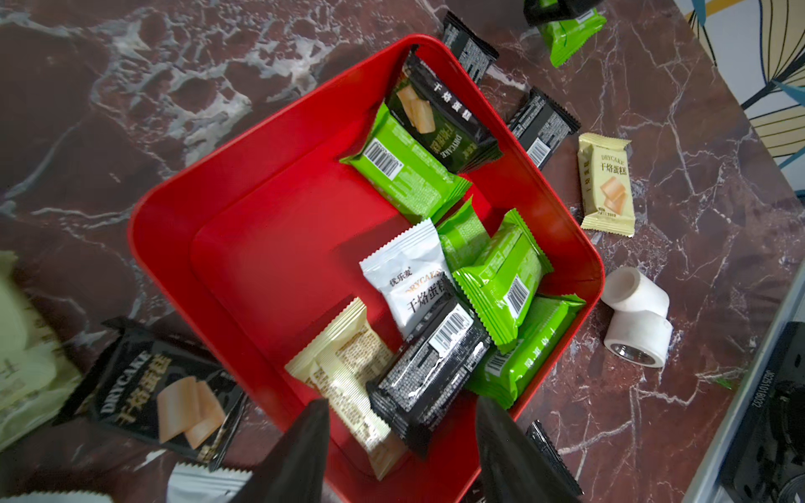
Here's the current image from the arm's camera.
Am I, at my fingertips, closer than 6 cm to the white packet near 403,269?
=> no
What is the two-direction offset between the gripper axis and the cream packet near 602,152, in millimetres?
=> 180 mm right, then 47 mm up
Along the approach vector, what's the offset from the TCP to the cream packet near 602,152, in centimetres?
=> 19.9 cm
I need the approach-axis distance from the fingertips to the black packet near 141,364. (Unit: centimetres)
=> 3.7 cm
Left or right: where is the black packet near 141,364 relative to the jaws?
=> left
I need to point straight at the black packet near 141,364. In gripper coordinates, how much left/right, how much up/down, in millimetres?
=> 127 mm left, then 20 mm down
